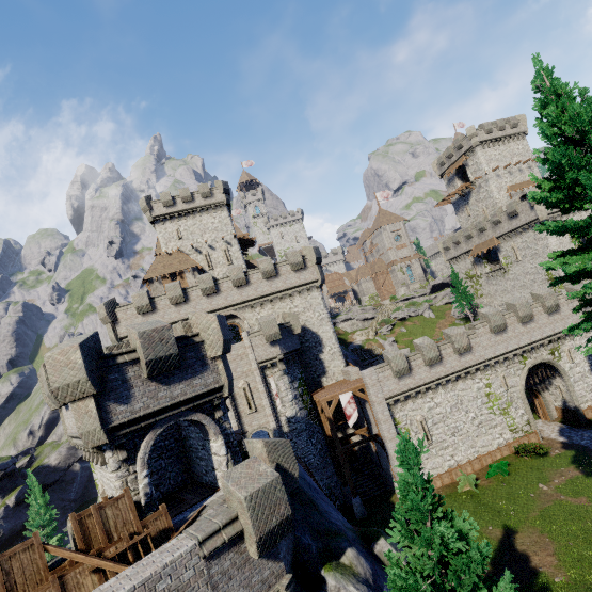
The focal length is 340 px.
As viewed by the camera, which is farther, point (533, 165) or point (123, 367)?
point (533, 165)

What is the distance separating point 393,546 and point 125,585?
11468 mm

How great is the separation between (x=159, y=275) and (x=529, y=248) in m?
48.3

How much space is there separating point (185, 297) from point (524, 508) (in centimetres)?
3102

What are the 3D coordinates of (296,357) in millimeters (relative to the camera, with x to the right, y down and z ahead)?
(-16, 5751, 31183)

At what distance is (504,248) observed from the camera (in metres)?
49.7

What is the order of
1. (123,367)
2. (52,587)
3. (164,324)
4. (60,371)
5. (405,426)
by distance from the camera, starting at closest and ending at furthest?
(52,587), (60,371), (123,367), (164,324), (405,426)

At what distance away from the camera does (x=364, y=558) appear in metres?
12.8

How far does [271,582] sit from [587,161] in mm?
16644

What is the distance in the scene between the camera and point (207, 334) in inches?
593

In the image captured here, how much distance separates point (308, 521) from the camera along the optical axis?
42.7ft

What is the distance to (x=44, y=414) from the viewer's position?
70298mm

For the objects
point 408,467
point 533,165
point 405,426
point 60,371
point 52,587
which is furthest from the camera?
point 533,165

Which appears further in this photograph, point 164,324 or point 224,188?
point 224,188

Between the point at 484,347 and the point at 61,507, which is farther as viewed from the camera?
the point at 61,507

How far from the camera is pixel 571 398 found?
3111cm

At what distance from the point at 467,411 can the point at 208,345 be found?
80.6 ft

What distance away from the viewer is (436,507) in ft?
28.6

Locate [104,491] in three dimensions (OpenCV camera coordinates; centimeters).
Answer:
(-783, 797, 1362)

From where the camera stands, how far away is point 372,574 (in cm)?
1235

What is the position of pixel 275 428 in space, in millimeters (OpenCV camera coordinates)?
(-1681, 10915, 27604)

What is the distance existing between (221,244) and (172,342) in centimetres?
3458

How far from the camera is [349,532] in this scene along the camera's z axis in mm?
14105
